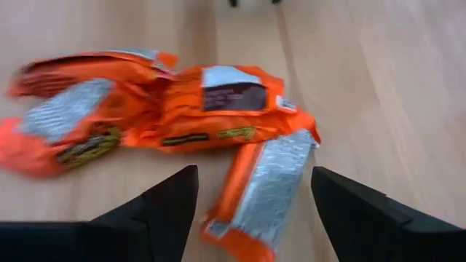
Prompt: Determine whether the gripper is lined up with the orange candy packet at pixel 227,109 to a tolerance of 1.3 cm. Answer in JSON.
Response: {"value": false}

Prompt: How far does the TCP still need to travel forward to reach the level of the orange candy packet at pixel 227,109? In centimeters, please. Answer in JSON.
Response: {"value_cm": 0.5}

